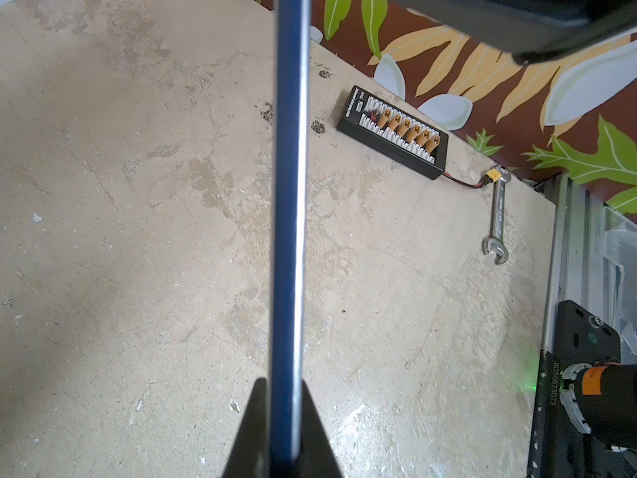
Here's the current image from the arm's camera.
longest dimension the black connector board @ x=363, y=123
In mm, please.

My estimate is 141mm.

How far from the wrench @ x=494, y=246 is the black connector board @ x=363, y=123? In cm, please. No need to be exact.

Approximately 21cm.

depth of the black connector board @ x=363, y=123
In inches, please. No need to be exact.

Estimated at 15in.

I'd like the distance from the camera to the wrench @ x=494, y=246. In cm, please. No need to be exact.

Somewhere near 38cm.

